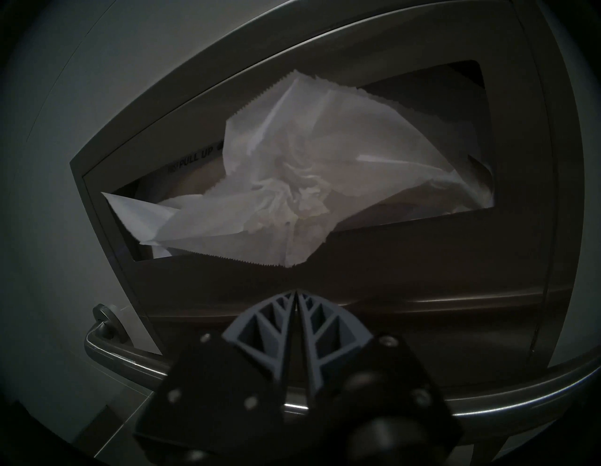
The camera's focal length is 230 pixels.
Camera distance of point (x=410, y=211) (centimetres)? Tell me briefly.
It's roughly 13.1 centimeters from the lens.
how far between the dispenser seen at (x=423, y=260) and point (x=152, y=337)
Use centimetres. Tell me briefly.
Roughly 33.8 centimeters.
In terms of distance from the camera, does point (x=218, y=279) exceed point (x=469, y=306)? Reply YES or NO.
YES
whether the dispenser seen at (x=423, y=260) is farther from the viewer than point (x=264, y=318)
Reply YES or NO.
YES
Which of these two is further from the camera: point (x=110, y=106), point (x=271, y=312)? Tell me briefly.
That would be point (x=110, y=106).
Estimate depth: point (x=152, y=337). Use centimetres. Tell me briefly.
Close to 28.6 centimeters.
